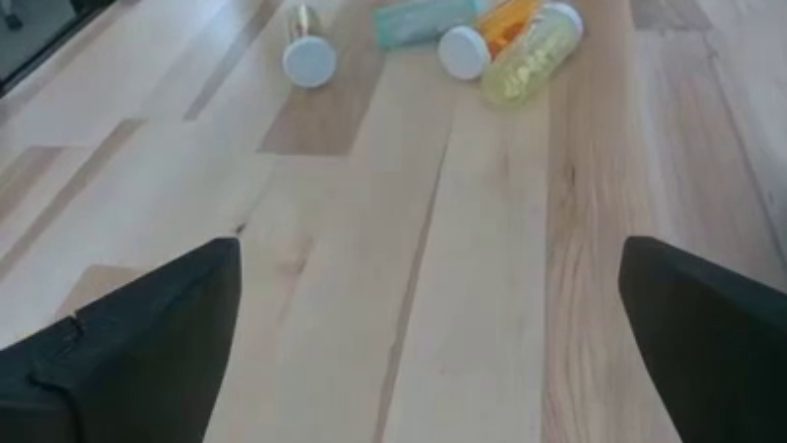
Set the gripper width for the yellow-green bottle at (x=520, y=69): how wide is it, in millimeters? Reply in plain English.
For the yellow-green bottle at (x=520, y=69), the width is 24 millimeters.
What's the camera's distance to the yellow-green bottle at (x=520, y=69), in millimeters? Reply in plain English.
The yellow-green bottle at (x=520, y=69) appears at a camera distance of 309 millimeters.
